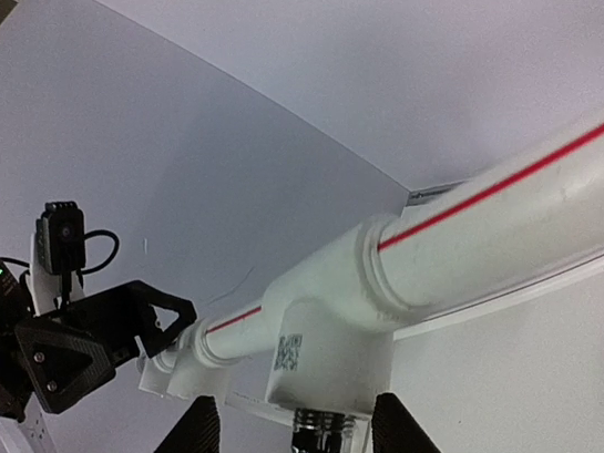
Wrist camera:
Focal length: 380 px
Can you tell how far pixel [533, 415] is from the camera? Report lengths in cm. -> 35.6cm
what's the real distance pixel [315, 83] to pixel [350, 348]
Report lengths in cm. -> 60.3cm
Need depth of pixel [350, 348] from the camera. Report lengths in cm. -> 10.1cm
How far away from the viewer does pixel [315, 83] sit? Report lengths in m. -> 0.634m
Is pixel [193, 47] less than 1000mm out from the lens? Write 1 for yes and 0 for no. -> 1
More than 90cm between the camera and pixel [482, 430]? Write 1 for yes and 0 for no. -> 0
